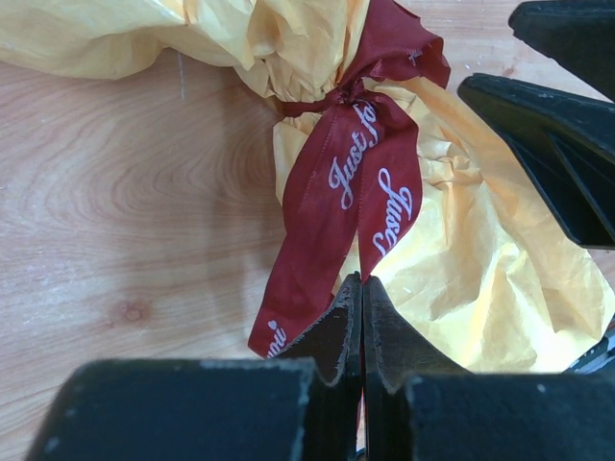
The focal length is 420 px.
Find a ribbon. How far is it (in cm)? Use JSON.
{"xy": [352, 194], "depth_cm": 14.7}
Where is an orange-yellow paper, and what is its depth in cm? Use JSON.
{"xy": [499, 290], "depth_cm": 17.0}
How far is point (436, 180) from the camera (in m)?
0.163
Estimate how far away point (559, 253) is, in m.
0.193
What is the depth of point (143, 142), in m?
0.171
